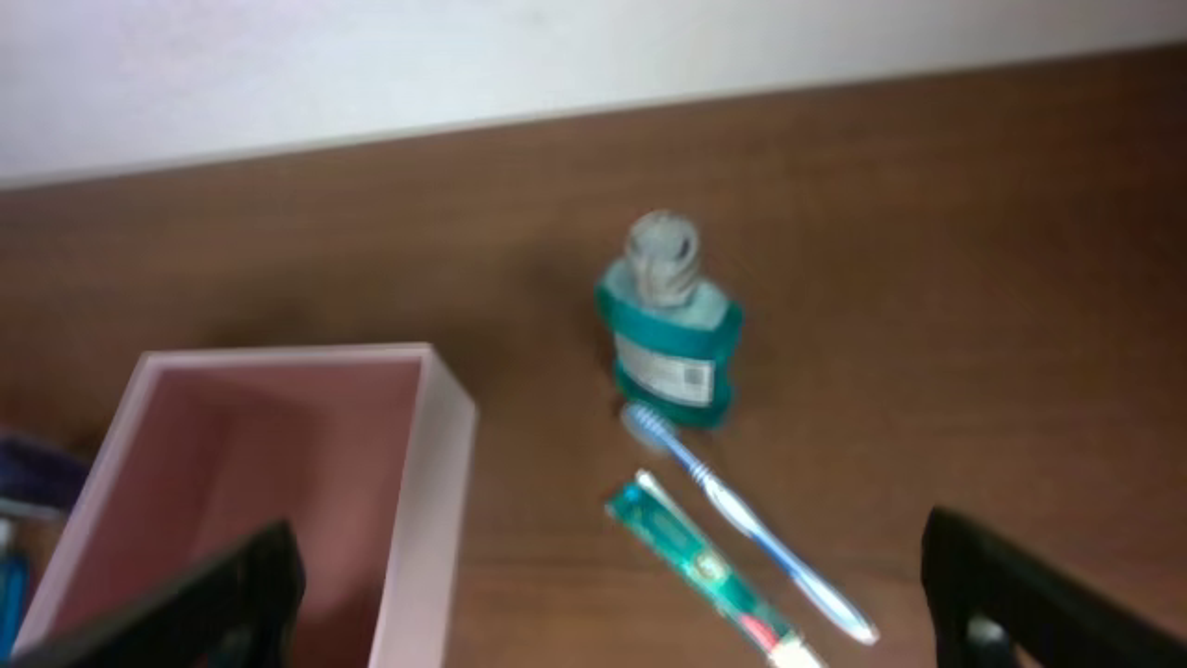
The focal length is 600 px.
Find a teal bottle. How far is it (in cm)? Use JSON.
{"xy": [674, 318], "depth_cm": 29.3}
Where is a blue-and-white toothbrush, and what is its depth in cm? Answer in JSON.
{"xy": [650, 427], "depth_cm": 38.8}
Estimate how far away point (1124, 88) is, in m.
0.503
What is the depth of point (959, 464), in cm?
36.8
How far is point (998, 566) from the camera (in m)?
0.076
